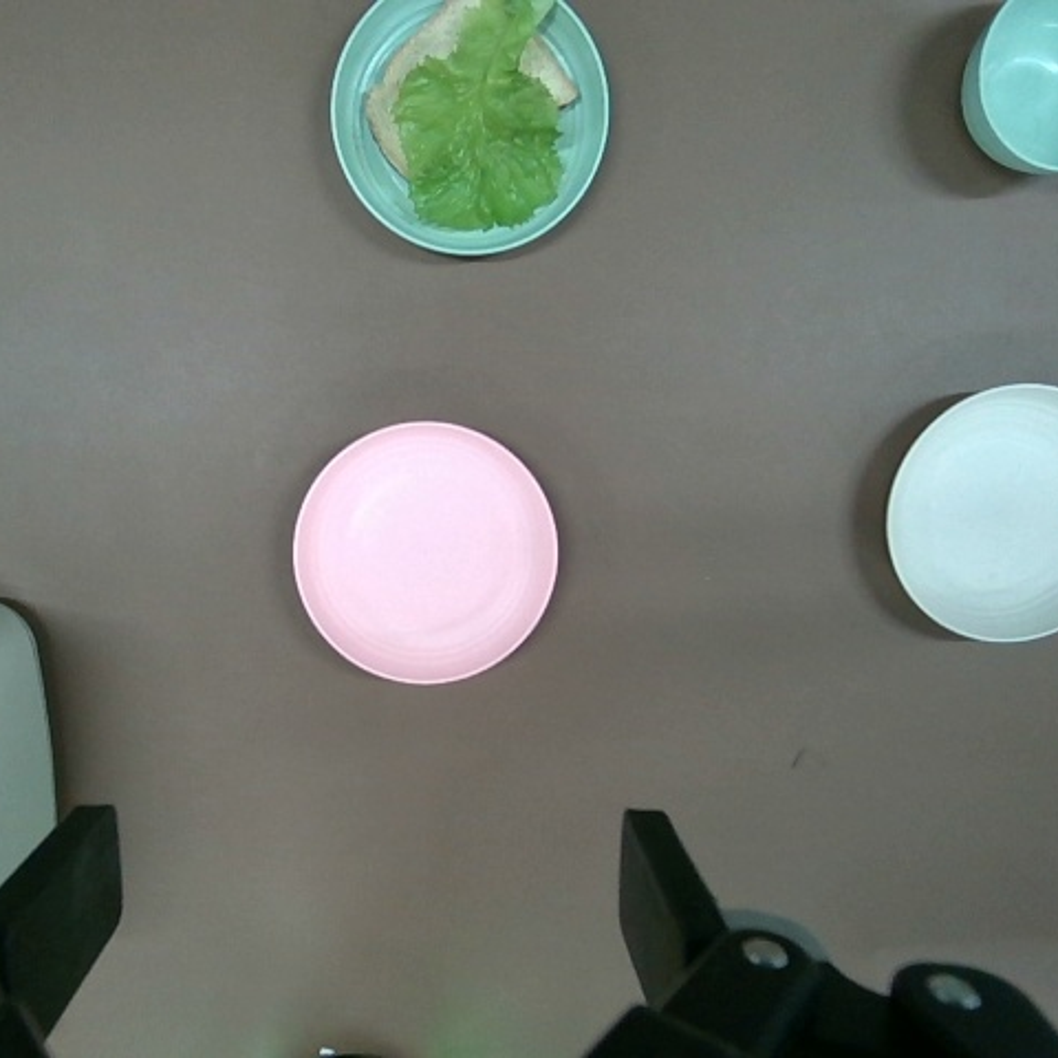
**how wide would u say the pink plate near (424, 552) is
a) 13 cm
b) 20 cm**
b)

